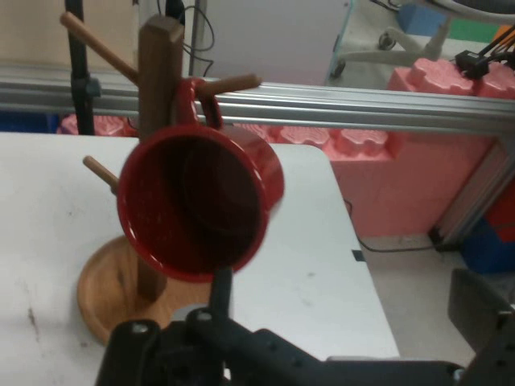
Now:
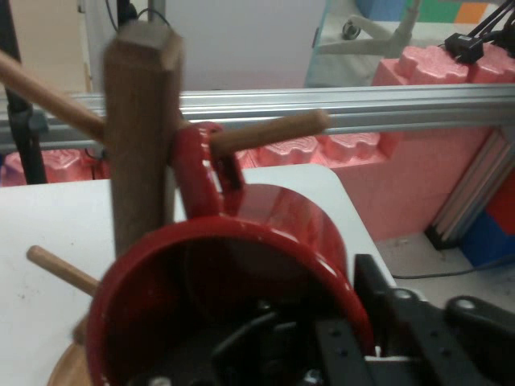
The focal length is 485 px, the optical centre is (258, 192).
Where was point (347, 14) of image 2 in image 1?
[385, 27]
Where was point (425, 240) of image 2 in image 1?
[428, 242]
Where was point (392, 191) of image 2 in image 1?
[396, 190]
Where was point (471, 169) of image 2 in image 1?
[473, 177]
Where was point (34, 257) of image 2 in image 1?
[87, 163]
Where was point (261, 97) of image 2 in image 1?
[279, 90]
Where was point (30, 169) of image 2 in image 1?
[83, 130]
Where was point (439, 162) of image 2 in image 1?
[442, 166]
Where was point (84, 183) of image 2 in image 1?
[123, 138]
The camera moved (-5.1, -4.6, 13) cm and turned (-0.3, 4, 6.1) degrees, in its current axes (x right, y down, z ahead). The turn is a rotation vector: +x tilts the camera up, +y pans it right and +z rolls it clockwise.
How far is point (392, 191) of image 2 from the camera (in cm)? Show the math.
Same point in image 1: (396, 190)
Lens distortion: small
Without the rotation = (396, 190) rotated by (0.3, -4, -6.1) degrees = (359, 175)
Disparity in x = 359 − 392 = -33 px
Pixels from centre = 359 − 258 = 101 px
Depth = (focal length × move right − pixels from centre × move ahead) ÷ disparity = (485 × (-5.1) − 101 × 13) ÷ (-33) = (-2473.5 − 1313) ÷ (-33) = -3786.5 ÷ (-33) = 114.7 cm
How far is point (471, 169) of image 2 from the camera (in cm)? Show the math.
Same point in image 1: (473, 177)
Lens distortion: small
Without the rotation = (473, 177) rotated by (0.3, -4, -6.1) degrees = (431, 155)
Disparity in x = 431 − 471 = -40 px
Pixels from centre = 431 − 258 = 173 px
Depth = (focal length × move right − pixels from centre × move ahead) ÷ disparity = (485 × (-5.1) − 173 × 13) ÷ (-40) = (-2473.5 − 2249) ÷ (-40) = -4722.5 ÷ (-40) = 118.1 cm
